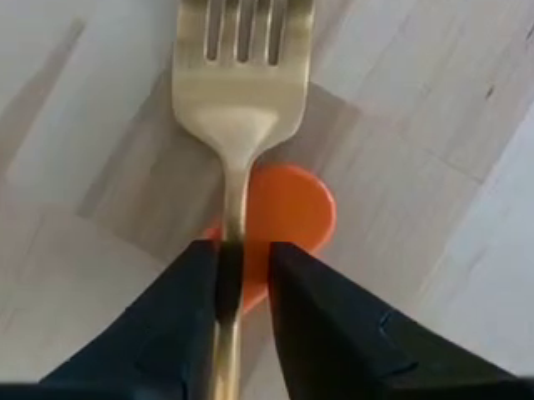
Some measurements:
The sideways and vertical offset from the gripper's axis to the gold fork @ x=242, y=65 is 0 centimeters left and 4 centimeters up.
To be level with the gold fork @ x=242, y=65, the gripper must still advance 1 centimeter.
